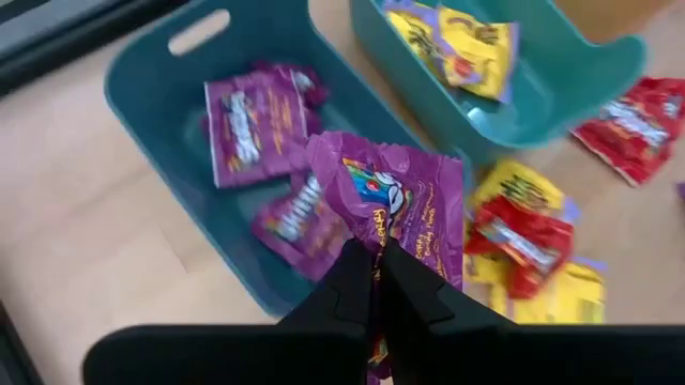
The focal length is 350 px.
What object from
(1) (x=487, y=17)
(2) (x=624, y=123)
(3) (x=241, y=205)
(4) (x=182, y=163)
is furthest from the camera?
(1) (x=487, y=17)

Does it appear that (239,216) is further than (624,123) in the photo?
No

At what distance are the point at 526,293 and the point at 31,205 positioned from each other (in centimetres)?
37.0

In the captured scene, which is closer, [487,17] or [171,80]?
[171,80]

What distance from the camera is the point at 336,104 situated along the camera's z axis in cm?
28.6

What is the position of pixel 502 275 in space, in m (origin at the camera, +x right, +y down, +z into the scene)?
(0.118, 0.059, 0.259)

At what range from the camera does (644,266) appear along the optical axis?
10.89 inches

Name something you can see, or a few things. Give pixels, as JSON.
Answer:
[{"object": "purple packet", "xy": [401, 204]}]

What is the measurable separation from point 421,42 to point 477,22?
0.094m

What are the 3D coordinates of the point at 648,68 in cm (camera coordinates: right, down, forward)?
(28.4, -12.0, 32.3)

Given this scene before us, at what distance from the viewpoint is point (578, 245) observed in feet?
0.911

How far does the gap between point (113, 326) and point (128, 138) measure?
0.467 ft

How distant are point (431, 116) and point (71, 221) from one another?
0.280 metres

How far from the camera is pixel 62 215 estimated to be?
0.257 metres

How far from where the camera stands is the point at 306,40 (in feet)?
0.863

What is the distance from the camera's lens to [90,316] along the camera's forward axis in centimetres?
24.2

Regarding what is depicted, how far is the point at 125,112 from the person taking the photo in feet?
0.659

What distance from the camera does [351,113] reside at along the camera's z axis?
27.9cm
